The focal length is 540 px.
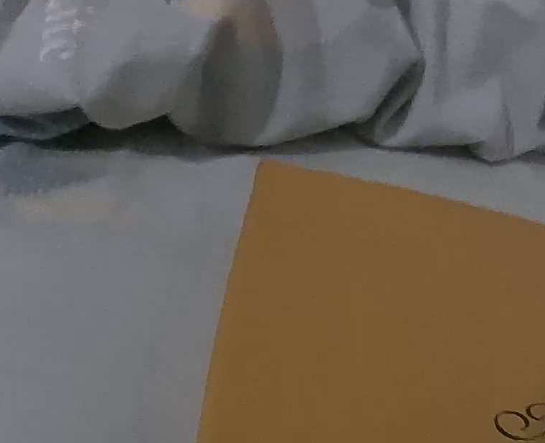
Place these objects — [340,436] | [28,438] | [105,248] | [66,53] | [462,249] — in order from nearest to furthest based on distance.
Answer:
[340,436]
[28,438]
[462,249]
[105,248]
[66,53]

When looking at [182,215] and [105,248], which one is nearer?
[105,248]

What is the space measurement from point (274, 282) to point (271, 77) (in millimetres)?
198

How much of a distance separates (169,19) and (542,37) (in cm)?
30.2

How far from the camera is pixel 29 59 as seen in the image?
0.297 meters

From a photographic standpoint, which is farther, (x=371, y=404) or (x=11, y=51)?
(x=11, y=51)

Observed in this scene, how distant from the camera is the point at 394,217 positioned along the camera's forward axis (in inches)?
8.07

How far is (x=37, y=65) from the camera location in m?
0.293

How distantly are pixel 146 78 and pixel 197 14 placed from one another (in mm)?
46

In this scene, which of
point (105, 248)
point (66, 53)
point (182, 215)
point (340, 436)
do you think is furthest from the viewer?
point (66, 53)

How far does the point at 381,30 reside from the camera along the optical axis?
368 mm

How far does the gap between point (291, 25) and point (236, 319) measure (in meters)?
0.237

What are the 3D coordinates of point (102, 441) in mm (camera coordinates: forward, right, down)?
(171, -62, 72)

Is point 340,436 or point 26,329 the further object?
point 26,329

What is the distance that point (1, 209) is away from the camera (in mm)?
258

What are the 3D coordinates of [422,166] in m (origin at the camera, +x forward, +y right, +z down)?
(0.350, 0.099, -0.039)

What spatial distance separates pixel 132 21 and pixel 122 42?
1.3cm

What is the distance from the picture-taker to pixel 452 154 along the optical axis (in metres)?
0.373

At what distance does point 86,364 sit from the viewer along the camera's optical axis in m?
0.194

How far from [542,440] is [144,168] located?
0.242 meters

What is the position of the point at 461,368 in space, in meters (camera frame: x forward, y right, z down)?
(0.149, 0.056, 0.043)

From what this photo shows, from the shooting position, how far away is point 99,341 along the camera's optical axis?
20.3 centimetres

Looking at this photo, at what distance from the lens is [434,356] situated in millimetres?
152
